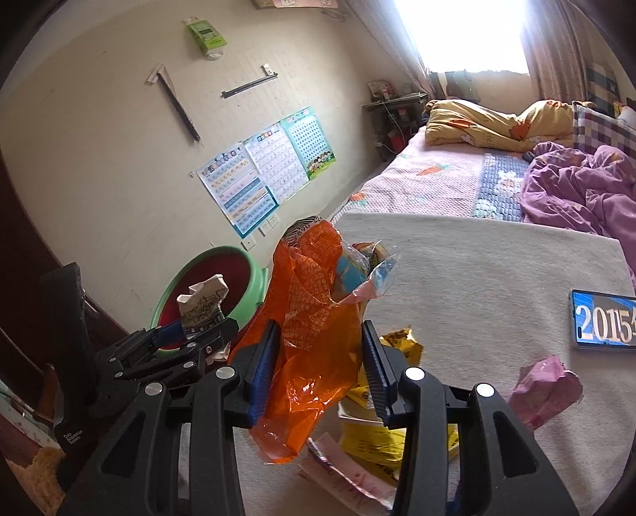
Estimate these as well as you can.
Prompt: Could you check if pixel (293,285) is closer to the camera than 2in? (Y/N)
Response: N

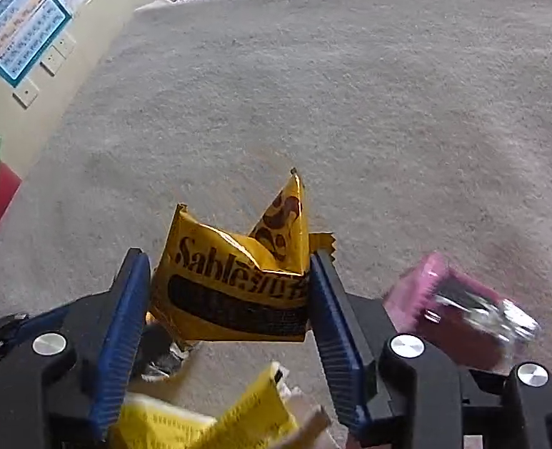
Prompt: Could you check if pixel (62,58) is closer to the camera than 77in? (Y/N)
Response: Y

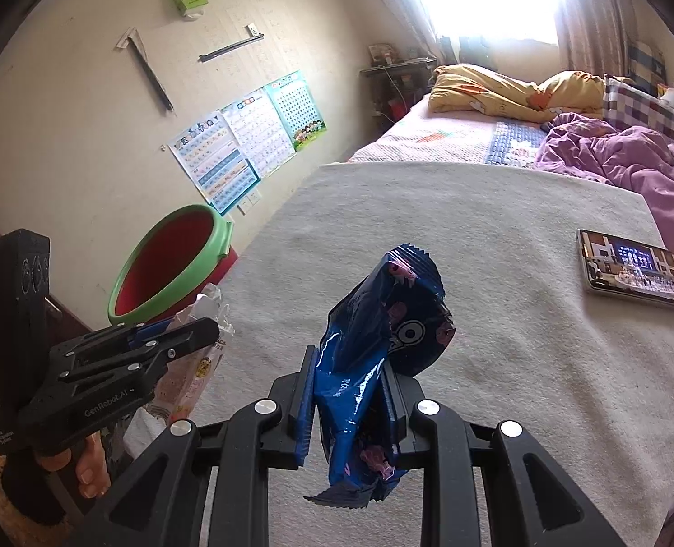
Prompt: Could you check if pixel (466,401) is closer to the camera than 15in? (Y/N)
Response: Y

